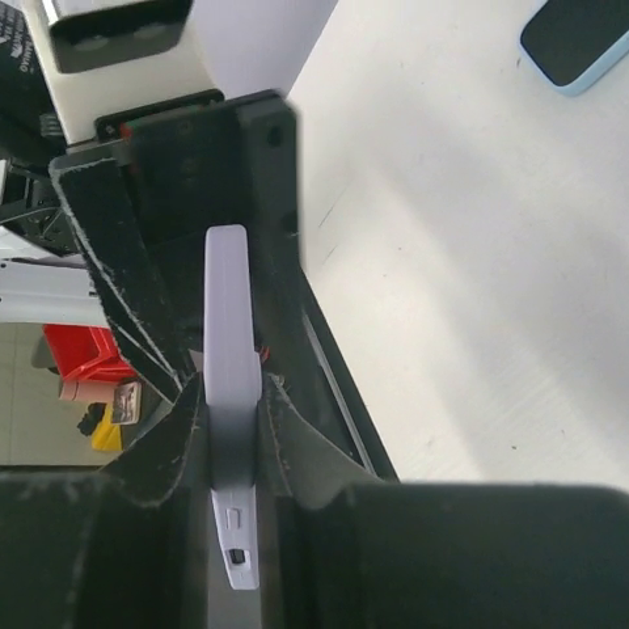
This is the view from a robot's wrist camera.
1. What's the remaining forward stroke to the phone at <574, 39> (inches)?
About 10.2 inches.
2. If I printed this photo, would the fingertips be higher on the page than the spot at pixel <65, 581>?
Yes.
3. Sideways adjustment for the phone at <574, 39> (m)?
I'd say 0.213 metres to the right.
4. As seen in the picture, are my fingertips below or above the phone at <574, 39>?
The fingertips appear below the phone at <574, 39> in the picture.
